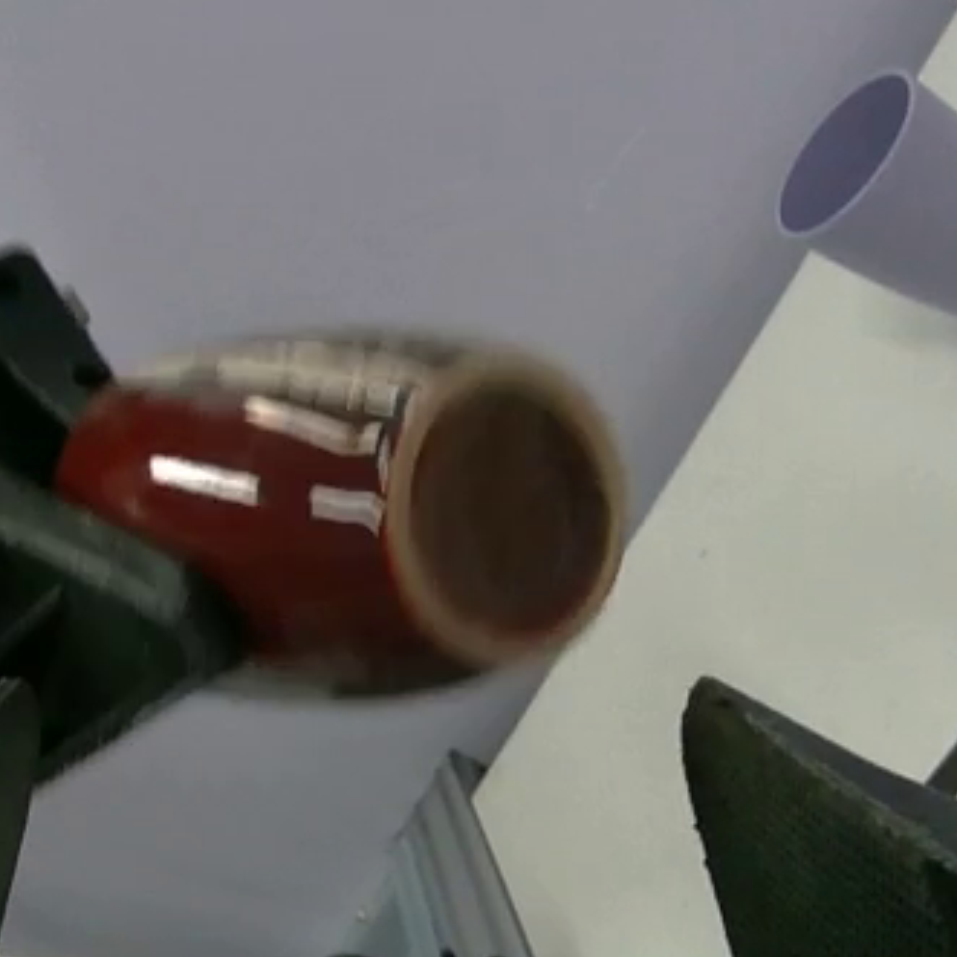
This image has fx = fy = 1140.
Width across the brown mug, please. Use cm.
Roughly 5.1 cm.
How long is the brown mug physically (cm)?
Looks like 7.9 cm.
Range to the brown mug (cm)?
The camera is 14.0 cm from the brown mug.
